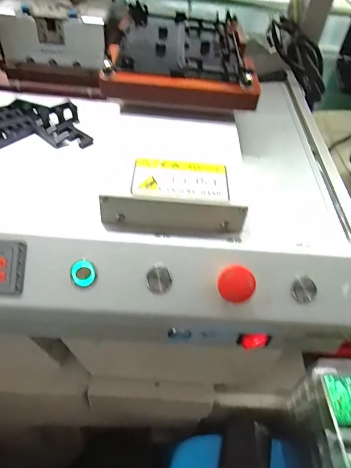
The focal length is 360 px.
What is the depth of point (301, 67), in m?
0.530
